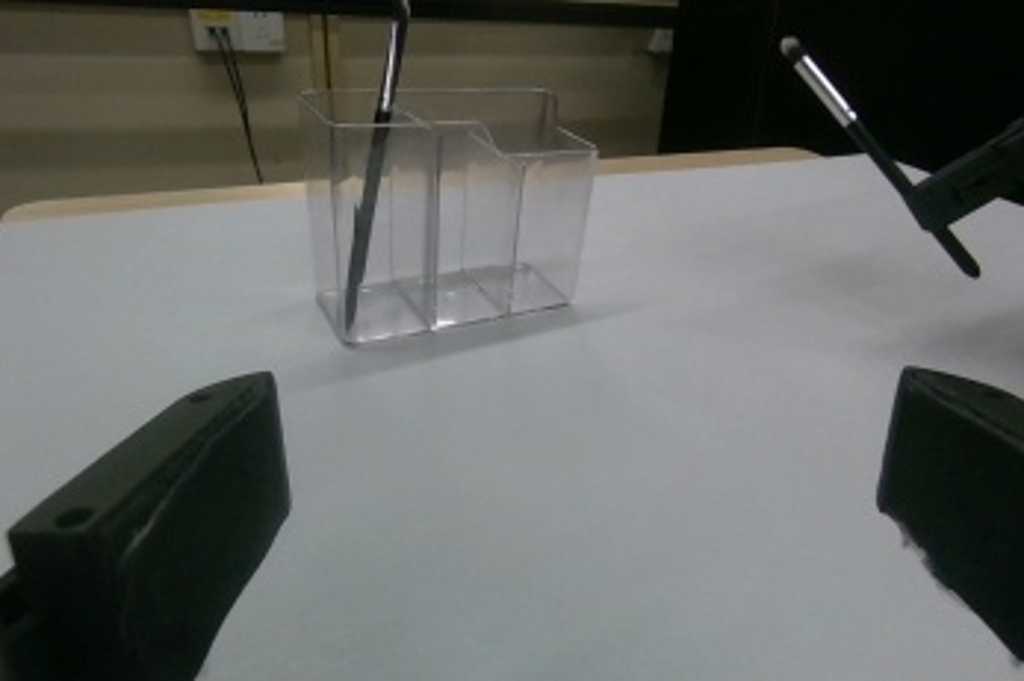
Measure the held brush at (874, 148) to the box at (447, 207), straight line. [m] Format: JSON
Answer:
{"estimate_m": 0.218}
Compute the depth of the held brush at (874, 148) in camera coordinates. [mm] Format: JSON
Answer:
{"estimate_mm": 321}
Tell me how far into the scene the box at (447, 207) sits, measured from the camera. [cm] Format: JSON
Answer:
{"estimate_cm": 27.8}
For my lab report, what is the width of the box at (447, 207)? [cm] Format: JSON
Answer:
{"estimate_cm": 13.0}
